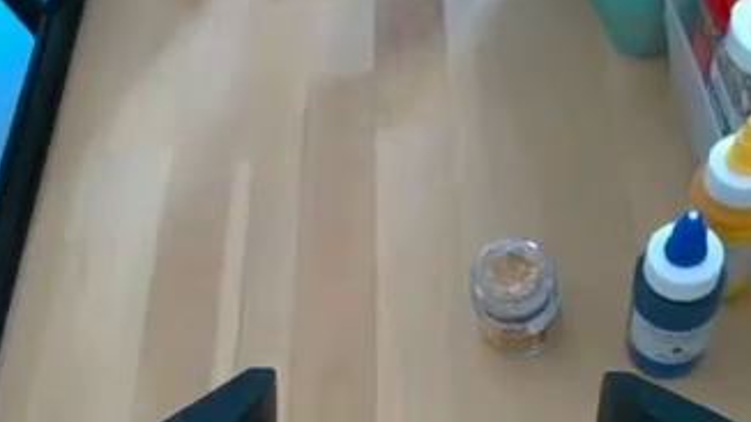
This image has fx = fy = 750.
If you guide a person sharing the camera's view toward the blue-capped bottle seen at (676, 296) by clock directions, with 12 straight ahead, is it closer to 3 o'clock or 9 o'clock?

3 o'clock.

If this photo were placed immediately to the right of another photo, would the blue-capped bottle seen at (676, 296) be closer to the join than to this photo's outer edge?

No.

